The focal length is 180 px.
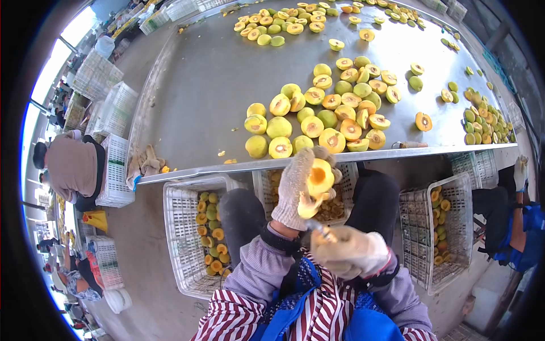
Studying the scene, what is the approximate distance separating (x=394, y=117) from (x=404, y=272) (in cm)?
45.7

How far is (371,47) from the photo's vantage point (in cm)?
52.6

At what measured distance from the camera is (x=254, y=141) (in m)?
0.47

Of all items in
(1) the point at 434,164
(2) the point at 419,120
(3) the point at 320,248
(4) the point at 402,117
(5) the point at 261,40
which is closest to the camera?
(3) the point at 320,248

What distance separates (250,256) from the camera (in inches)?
10.19

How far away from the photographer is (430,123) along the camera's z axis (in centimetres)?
41.2

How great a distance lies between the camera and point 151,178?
18.09 inches

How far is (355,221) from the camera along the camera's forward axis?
427 millimetres

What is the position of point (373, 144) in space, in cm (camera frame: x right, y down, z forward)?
(23.9, -7.5, 43.4)

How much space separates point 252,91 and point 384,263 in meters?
0.57

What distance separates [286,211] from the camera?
258mm

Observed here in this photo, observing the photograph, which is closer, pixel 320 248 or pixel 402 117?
pixel 320 248

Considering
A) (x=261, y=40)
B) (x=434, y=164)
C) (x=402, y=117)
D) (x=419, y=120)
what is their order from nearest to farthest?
(x=419, y=120), (x=402, y=117), (x=261, y=40), (x=434, y=164)

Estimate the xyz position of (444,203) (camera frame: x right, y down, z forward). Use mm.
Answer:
(900, 181, 672)

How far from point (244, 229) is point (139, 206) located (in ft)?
3.34

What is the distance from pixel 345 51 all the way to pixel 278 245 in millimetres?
680

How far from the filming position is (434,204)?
2.351ft

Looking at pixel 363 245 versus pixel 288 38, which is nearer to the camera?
pixel 363 245

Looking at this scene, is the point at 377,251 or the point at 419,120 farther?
the point at 419,120

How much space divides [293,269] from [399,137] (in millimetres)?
488

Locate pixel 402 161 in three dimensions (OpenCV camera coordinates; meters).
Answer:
(0.654, -0.060, 0.824)

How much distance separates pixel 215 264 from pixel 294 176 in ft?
2.65

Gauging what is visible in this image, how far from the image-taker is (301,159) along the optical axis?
0.27 metres
